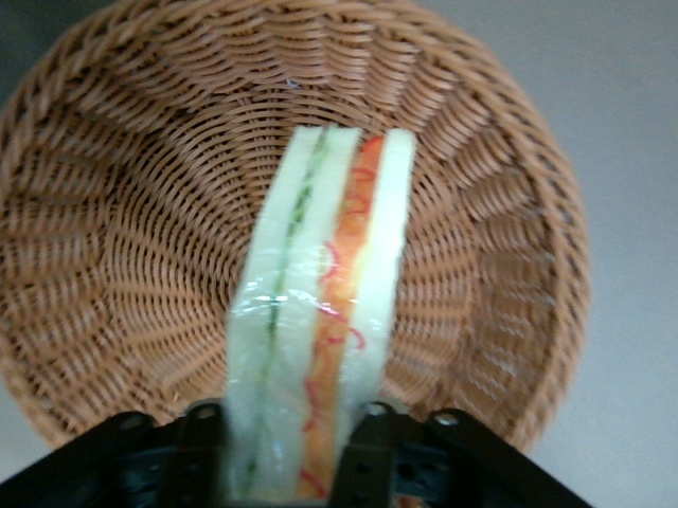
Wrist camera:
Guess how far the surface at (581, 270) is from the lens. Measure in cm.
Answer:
18.3 cm
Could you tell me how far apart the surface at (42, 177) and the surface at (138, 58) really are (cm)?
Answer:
7.5 cm
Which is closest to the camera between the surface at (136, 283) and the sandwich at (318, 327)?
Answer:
The sandwich at (318, 327)
